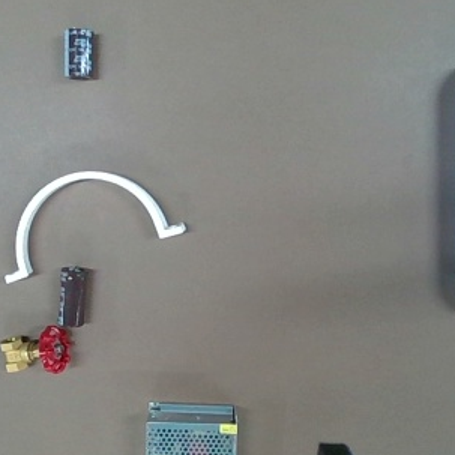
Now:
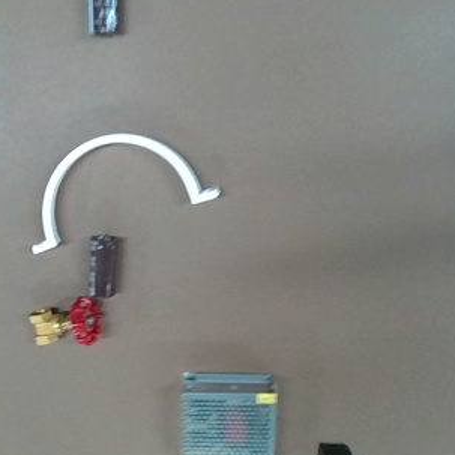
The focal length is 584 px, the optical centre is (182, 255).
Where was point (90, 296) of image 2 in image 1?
[59, 325]
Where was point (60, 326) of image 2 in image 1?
[30, 354]
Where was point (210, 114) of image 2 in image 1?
[178, 155]
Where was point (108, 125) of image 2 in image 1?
[81, 162]
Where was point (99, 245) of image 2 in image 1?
[69, 276]
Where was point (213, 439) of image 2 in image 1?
out of view
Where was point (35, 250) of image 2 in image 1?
[7, 279]
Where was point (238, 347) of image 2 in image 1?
[202, 378]
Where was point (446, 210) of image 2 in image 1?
[402, 250]
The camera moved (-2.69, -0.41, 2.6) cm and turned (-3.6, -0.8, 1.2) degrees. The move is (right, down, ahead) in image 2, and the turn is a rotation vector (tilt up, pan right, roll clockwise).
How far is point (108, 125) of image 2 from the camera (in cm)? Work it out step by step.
Match in image 1: (81, 162)
Lens distortion: small
Without the rotation = (81, 162) rotated by (3.6, 0.8, -1.2) degrees = (86, 126)
Parallax in x = 86 − 108 = -22 px
Pixels from centre = 86 − 182 = -96 px
Depth = (focal length × move right − pixels from centre × move ahead) / parallax = (584 × (-2.69) − (-96) × 2.6) / (-22) = (-1570.96 − (-249.6)) / (-22) = -1321.36 / (-22) = 60.1 cm
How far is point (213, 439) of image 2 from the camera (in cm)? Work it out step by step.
Match in image 1: out of view, so can't triangulate
Estimated depth ≈ 63.4 cm
